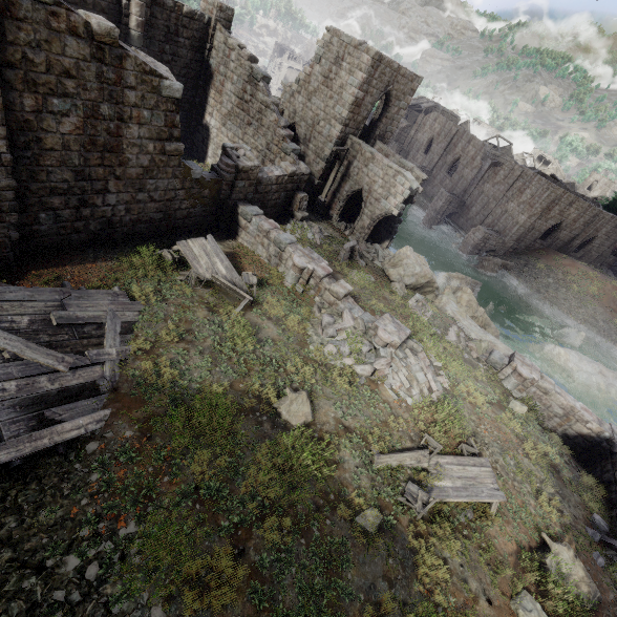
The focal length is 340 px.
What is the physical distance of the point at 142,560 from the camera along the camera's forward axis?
19.8 ft

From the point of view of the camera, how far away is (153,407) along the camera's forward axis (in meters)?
8.41

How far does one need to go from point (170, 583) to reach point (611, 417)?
100.0 feet

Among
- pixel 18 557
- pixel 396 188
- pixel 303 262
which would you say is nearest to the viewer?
pixel 18 557

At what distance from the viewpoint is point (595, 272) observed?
1481 inches

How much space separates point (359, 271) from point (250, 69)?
42.0 ft

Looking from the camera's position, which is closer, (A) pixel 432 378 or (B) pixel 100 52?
(B) pixel 100 52

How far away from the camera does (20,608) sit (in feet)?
17.0

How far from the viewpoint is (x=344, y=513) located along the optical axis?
7888mm

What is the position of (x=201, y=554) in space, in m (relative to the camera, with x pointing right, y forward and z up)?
(-2.06, 6.49, -4.75)

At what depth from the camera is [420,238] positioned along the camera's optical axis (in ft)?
132

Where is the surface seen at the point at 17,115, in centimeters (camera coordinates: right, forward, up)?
(-723, 833, 478)

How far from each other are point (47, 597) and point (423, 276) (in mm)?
19045

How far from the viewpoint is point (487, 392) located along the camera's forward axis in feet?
46.3

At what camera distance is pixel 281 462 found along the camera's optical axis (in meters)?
8.25

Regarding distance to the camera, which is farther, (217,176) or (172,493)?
(217,176)

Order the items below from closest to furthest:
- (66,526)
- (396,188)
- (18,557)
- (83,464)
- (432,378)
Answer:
1. (18,557)
2. (66,526)
3. (83,464)
4. (432,378)
5. (396,188)

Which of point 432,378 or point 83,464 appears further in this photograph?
point 432,378

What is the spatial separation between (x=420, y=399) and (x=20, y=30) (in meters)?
14.5

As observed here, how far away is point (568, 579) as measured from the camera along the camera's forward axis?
8.51 m

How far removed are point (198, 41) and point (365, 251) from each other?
15675 mm

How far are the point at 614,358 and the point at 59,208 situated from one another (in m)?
41.2

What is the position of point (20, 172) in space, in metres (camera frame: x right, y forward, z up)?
(-7.86, 9.16, 3.71)
